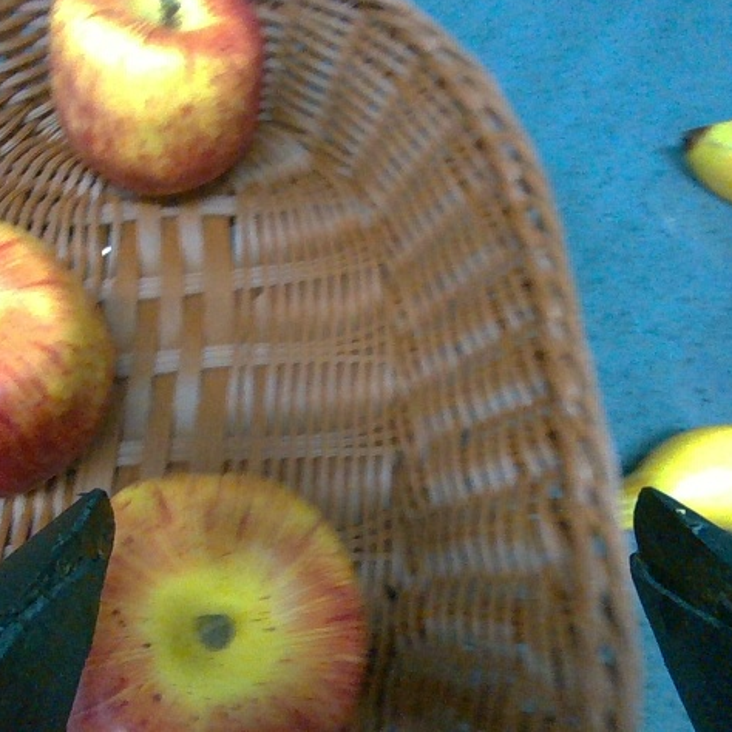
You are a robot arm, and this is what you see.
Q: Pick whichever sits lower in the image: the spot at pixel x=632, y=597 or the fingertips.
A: the spot at pixel x=632, y=597
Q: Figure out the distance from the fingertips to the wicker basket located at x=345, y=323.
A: 12.7 centimetres
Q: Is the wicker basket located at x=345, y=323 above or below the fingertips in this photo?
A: above
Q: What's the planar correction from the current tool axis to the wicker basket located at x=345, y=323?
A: 0.5 centimetres to the right, 2.7 centimetres down
